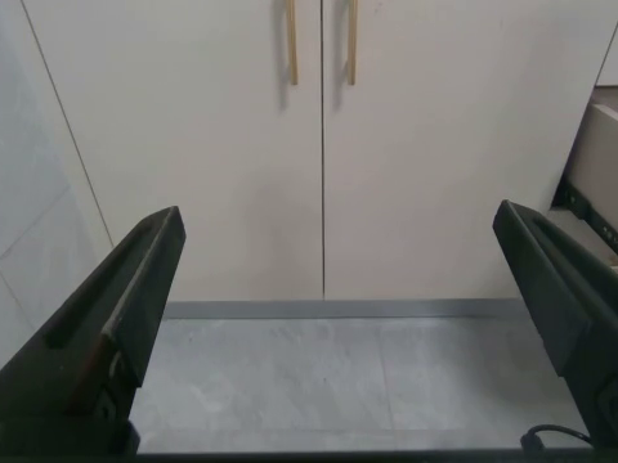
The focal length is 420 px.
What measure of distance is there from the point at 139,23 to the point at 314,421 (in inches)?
27.47

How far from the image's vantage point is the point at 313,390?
2.635 feet

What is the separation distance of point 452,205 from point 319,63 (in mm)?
320

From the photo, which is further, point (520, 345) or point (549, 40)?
point (520, 345)

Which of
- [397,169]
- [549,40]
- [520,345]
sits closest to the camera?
[549,40]

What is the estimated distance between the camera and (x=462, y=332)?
896 millimetres

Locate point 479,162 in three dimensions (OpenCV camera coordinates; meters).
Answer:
(0.267, -0.108, 0.649)

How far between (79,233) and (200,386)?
369 mm

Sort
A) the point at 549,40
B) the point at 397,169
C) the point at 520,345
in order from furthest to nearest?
the point at 520,345 > the point at 397,169 > the point at 549,40

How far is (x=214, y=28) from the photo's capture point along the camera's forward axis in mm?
541

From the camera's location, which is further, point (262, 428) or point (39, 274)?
point (262, 428)

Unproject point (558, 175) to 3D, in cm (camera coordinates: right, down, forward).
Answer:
(39.9, -8.9, 65.8)

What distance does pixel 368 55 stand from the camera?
557 millimetres

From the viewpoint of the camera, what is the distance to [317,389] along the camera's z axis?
0.805m

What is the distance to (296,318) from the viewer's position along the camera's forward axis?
36.77 inches

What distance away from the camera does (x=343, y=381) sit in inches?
32.10

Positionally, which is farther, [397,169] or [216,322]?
[216,322]

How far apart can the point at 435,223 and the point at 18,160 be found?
2.115 ft

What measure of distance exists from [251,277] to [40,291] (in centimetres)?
34.7

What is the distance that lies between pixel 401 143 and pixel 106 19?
1.436 feet

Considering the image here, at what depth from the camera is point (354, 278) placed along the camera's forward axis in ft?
2.644

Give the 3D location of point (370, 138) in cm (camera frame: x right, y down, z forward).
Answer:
(9.2, -14.1, 62.9)

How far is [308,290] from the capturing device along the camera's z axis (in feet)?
2.707
